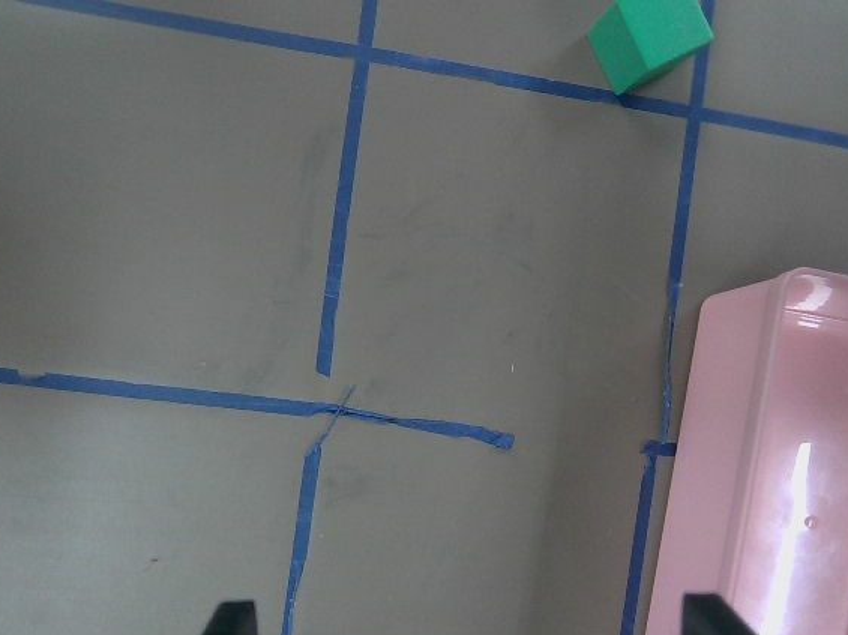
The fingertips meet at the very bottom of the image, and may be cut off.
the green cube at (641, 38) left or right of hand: right
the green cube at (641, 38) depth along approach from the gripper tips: 30.1 centimeters
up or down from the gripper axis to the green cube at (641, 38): up
